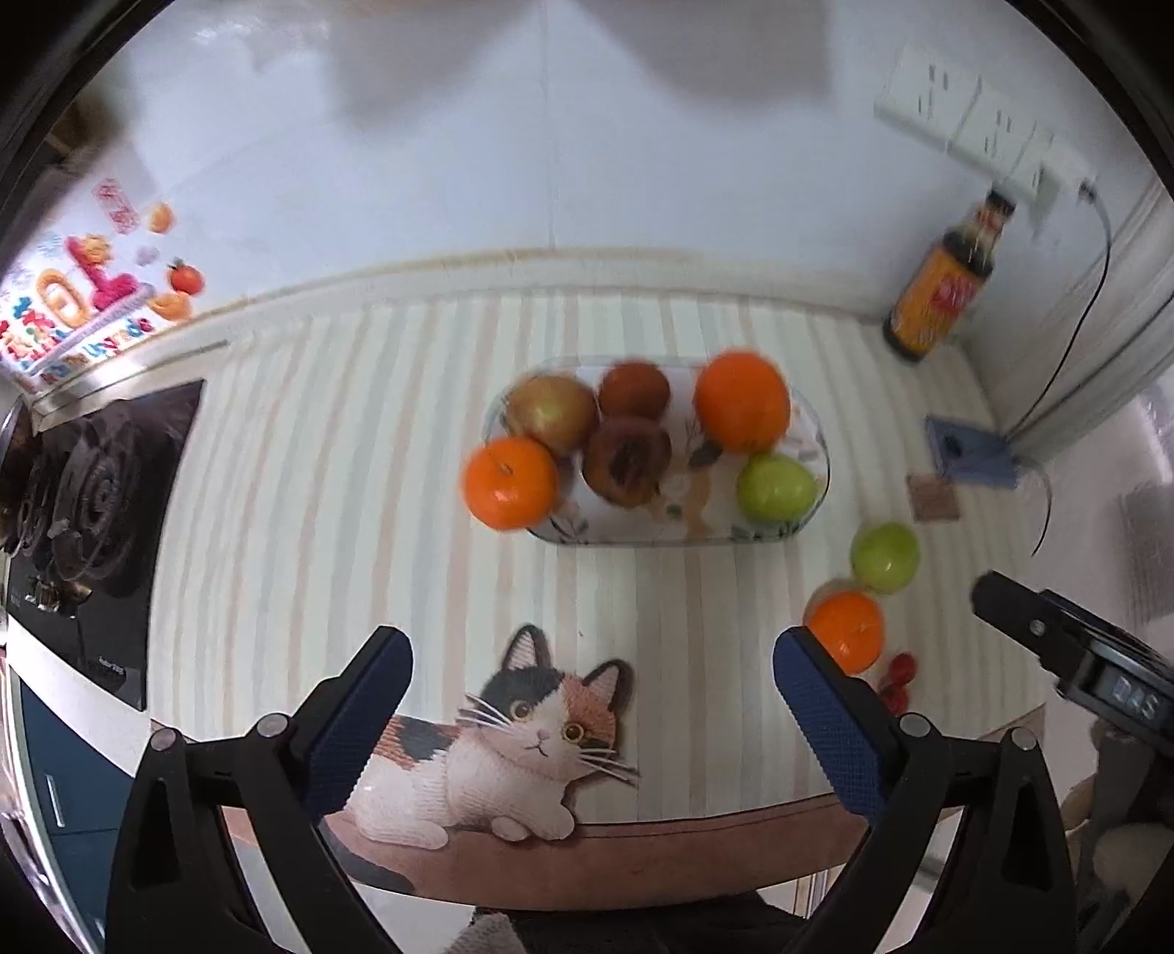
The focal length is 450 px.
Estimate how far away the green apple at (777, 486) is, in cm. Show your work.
Actual span: about 4.7 cm
Endpoints: (777, 453), (777, 522)
Apparent span = 522 - 453 = 69 px
Depth = focal length * actual span / apparent span = 450 * 4.7 / 69 = 30.7 cm
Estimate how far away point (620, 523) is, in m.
0.323
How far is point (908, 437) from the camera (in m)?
0.372
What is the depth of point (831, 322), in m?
0.423
